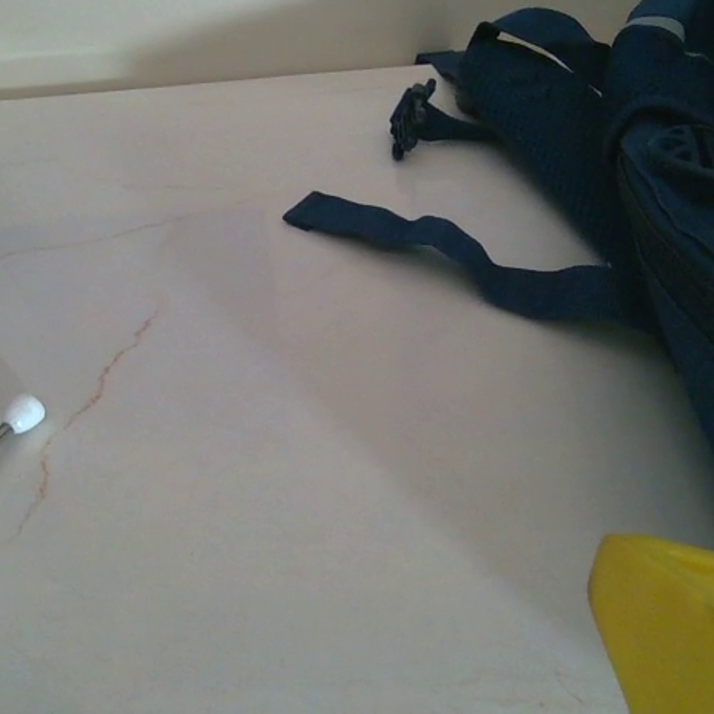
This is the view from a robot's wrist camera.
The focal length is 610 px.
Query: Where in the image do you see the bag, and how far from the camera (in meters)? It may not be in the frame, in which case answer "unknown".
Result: (682, 176), 0.201 meters
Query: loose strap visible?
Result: yes
